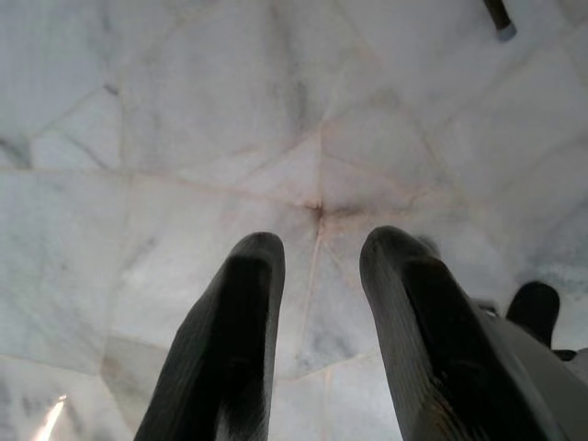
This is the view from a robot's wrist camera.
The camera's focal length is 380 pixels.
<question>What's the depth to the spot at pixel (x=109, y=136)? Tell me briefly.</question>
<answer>0.766 m or so.</answer>
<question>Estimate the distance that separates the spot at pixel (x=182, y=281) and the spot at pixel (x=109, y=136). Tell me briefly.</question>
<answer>roughly 0.334 m</answer>
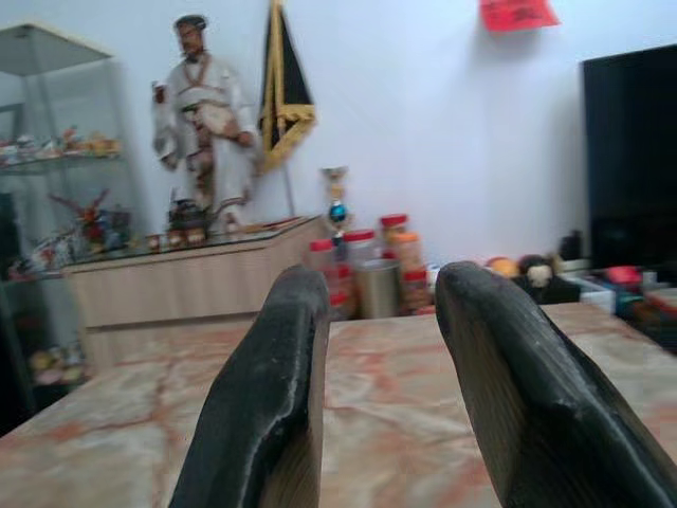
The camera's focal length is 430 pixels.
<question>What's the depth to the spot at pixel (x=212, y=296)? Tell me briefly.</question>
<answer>1.043 m or so.</answer>
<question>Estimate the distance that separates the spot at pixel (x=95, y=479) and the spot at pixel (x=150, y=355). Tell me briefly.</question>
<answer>roughly 0.387 m</answer>
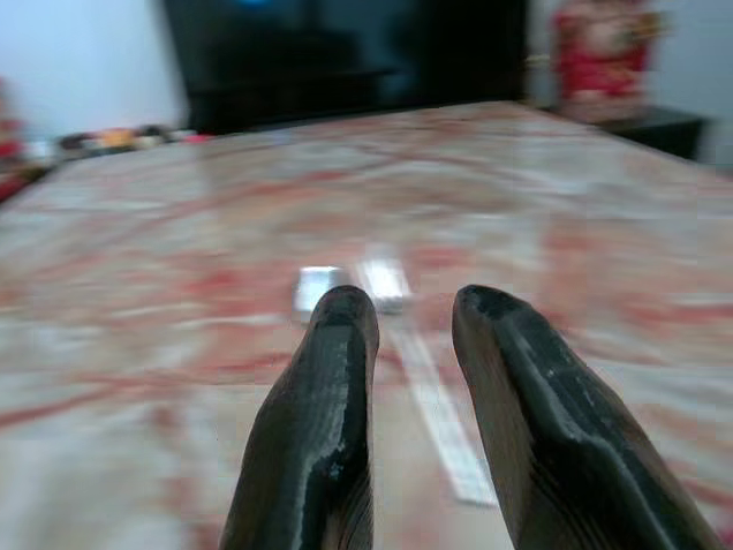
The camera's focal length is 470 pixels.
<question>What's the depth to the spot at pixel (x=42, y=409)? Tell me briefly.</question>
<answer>0.279 m or so.</answer>
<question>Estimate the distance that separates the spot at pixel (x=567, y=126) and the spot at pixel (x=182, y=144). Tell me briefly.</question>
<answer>roughly 0.743 m</answer>
